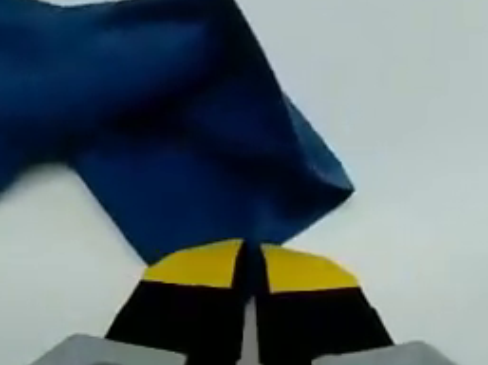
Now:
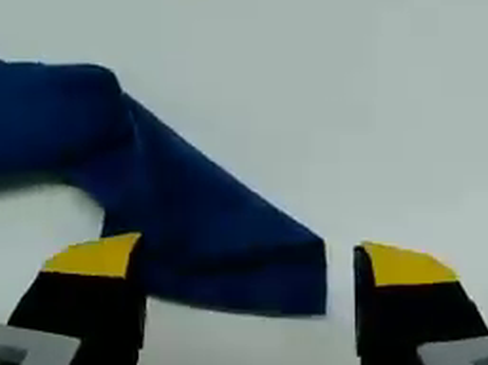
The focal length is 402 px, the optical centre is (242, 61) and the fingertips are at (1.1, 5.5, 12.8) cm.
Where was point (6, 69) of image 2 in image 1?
[59, 14]
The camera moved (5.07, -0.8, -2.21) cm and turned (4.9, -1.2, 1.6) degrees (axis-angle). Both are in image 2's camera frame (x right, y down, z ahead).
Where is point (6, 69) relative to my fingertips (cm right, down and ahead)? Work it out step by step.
In image 1: (59, 14)
Lens distortion: too large to triangulate
Depth ~ 19.0 cm
Right of the camera ~ -12.7 cm
Down from the camera ~ 0.4 cm
From the fingertips = (right, down, depth) - fingertips = (-12.7, 0.4, 19.0) - (1.1, 5.5, 12.8) = (-13.8, -5.1, 6.2) cm
Between the fingers? no
